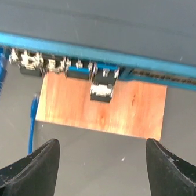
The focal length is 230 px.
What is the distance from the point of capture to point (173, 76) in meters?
0.134

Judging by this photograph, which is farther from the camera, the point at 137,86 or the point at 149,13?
the point at 137,86

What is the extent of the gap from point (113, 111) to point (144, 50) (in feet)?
0.963

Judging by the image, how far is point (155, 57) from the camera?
0.114m

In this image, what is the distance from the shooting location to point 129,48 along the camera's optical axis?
0.377 ft

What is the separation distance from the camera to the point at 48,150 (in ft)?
0.388

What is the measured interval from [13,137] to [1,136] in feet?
0.063

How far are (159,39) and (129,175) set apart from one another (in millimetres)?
324

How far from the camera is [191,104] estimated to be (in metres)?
0.420

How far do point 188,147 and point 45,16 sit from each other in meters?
0.371

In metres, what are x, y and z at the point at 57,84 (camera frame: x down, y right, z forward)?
(-0.024, -0.072, 0.408)

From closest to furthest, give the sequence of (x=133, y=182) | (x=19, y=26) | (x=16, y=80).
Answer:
(x=19, y=26), (x=133, y=182), (x=16, y=80)

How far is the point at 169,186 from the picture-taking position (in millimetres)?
90

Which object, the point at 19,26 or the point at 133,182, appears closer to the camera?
the point at 19,26

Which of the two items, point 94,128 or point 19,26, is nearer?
point 19,26

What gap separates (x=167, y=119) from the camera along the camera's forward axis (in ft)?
1.354

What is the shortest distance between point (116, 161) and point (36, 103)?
17.6 centimetres

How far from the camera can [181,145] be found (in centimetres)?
40.5

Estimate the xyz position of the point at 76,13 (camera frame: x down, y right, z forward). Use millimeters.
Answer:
(-43, -11, 117)

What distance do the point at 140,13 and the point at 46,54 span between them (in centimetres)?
5.2

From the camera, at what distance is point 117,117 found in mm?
402

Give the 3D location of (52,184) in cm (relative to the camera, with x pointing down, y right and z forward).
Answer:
(4.8, -2.5, 12.5)

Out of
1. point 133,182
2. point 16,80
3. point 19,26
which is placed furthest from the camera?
point 16,80
